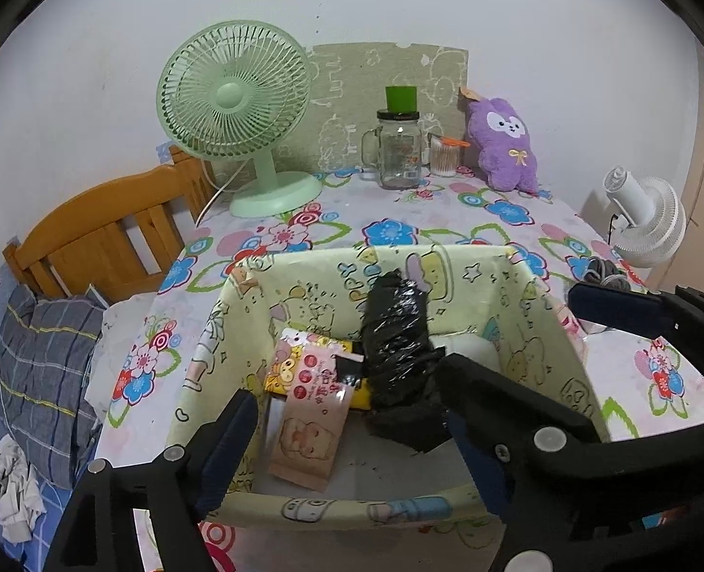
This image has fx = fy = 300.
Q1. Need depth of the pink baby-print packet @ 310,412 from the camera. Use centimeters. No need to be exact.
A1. 17

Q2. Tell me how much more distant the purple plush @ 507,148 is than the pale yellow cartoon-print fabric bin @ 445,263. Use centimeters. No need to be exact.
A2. 28

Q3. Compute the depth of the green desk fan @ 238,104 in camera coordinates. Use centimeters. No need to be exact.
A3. 31

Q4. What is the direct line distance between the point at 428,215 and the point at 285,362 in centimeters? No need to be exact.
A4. 32

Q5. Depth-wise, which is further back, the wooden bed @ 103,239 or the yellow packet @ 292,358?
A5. wooden bed

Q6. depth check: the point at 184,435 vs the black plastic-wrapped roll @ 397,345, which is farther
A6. black plastic-wrapped roll @ 397,345

